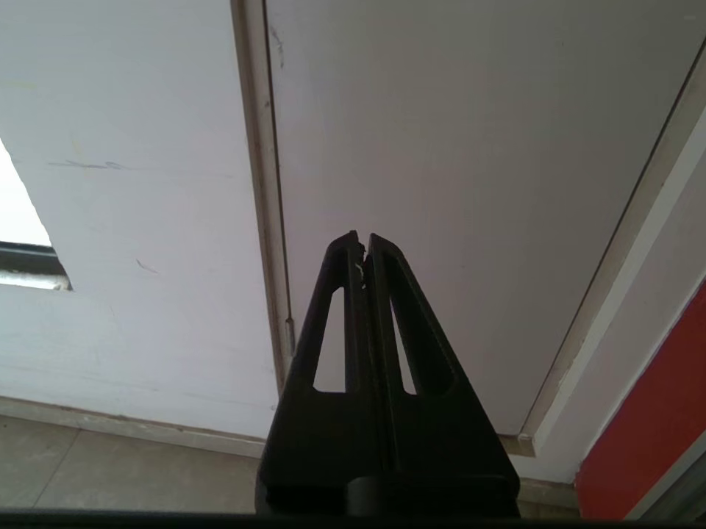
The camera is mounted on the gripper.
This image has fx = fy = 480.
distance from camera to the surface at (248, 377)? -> Maybe 1.013 metres.
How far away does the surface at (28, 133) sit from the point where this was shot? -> Depth: 0.687 metres.
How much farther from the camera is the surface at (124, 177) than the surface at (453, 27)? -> Close to 0.138 metres.
